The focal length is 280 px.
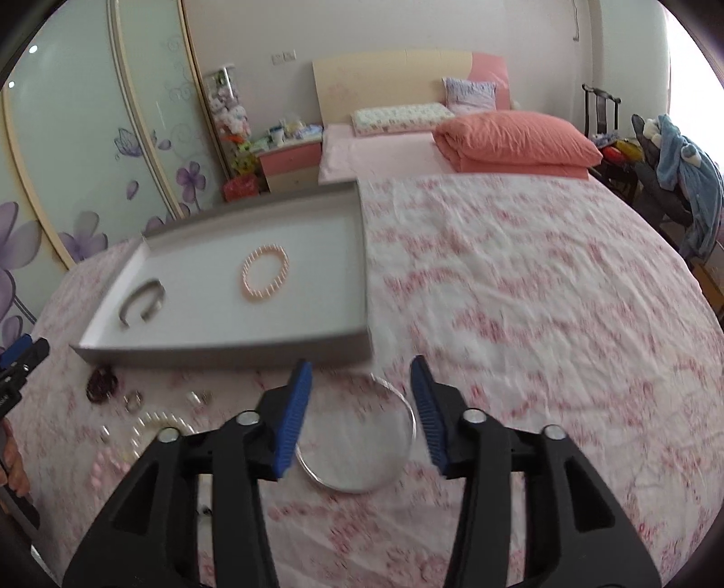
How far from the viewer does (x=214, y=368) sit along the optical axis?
175 millimetres

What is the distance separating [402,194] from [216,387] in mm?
285

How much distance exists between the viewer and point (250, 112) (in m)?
1.709

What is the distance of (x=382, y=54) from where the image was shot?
4.691 feet

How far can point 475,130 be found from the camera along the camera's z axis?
0.869 m

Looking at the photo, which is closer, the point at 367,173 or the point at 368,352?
the point at 368,352

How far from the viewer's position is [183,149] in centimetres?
138.8

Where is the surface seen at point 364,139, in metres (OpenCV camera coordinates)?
(0.014, -0.890, 1.447)

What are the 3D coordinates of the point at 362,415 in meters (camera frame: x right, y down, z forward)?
(0.000, 0.070, 0.149)

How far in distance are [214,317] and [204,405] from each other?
0.271 feet

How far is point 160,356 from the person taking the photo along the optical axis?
0.537 ft

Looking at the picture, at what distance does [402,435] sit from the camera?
0.138m

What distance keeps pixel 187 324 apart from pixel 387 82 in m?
2.088

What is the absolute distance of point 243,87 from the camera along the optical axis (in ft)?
5.075

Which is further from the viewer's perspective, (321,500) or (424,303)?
(424,303)

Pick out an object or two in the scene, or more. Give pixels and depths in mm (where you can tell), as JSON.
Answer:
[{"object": "thin silver bangle", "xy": [362, 441]}, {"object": "floral bedspread", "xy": [521, 289], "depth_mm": 197}]

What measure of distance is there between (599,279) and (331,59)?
6.908 feet

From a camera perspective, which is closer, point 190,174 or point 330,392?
point 330,392
